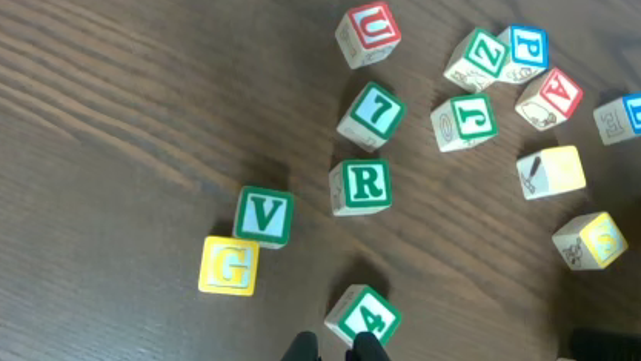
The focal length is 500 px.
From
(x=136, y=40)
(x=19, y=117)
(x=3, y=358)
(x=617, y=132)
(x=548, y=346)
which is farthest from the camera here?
(x=617, y=132)

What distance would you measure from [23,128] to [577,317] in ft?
1.273

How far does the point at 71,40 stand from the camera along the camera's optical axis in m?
0.313

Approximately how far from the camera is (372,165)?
12.17 inches

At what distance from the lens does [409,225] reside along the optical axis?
0.340 metres

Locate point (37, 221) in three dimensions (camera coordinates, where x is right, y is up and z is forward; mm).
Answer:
(-162, -24, 287)

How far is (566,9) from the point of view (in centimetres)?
41.2

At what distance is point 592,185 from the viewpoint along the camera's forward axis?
1.252 feet

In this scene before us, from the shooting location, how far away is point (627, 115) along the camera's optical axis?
0.367 m

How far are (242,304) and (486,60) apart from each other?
0.232 m

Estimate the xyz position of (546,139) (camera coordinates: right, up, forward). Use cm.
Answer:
(17.4, 3.2, 38.0)

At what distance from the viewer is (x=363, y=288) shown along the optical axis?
29.5 centimetres

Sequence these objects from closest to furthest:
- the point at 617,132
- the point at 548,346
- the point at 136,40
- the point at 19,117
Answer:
the point at 19,117
the point at 136,40
the point at 548,346
the point at 617,132

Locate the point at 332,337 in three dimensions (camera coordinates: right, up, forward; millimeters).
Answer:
(8, -98, 312)

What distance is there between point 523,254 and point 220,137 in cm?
22.7

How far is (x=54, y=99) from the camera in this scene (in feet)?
0.995

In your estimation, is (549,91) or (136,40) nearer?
(136,40)

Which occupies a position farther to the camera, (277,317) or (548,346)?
(548,346)

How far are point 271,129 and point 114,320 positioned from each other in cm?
14.9

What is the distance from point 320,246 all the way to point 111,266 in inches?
4.94

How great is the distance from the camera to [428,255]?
1.109ft

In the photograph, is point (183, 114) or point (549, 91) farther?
point (549, 91)

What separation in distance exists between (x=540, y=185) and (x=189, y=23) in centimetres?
26.5
